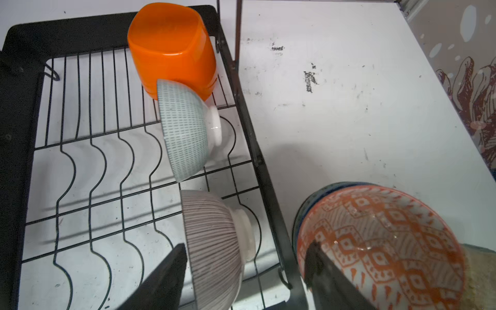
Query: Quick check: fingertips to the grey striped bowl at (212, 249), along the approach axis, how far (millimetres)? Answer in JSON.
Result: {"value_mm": 24}
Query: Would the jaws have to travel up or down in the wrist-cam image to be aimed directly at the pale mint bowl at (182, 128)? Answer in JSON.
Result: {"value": "up"}
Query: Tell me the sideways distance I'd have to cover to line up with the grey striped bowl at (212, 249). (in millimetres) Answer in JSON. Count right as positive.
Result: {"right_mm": -25}
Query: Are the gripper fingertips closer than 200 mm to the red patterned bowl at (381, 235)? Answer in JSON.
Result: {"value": true}
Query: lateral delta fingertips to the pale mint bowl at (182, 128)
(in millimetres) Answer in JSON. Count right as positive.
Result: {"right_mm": -59}
